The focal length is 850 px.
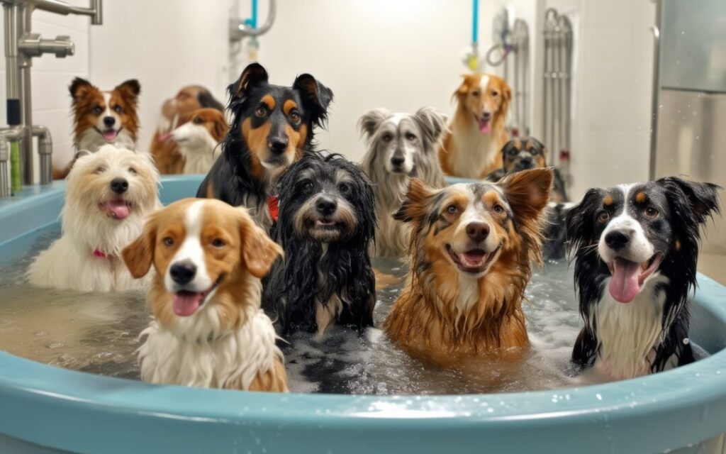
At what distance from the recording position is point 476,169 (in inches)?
224

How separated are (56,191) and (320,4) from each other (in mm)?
5605

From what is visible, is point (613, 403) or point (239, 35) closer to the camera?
point (613, 403)

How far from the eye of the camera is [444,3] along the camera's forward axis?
912 cm

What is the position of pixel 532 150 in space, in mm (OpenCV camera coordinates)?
(983, -447, 4961)

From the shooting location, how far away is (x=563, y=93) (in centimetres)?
694

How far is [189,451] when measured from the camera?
1.49m

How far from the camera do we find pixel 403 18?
9.07 meters

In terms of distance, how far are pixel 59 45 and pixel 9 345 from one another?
73.4 inches

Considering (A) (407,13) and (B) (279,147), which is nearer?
(B) (279,147)

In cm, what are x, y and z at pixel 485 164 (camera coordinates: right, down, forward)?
(82, -42, 569)

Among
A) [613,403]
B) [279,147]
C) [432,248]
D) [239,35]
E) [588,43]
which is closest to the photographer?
[613,403]

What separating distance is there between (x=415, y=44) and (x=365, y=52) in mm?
549

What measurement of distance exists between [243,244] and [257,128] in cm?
129

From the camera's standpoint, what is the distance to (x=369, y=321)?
2676 mm

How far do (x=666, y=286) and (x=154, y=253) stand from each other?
1.20 meters

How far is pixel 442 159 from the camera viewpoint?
19.1 feet

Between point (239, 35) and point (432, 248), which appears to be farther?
point (239, 35)

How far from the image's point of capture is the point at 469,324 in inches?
97.0

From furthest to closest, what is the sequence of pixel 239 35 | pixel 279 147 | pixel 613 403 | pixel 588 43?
pixel 239 35 > pixel 588 43 > pixel 279 147 > pixel 613 403

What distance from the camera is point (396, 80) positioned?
9148 mm

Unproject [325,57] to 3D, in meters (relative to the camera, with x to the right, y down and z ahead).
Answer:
(-0.40, -1.79, 9.05)

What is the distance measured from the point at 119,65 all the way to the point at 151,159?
3.36 meters
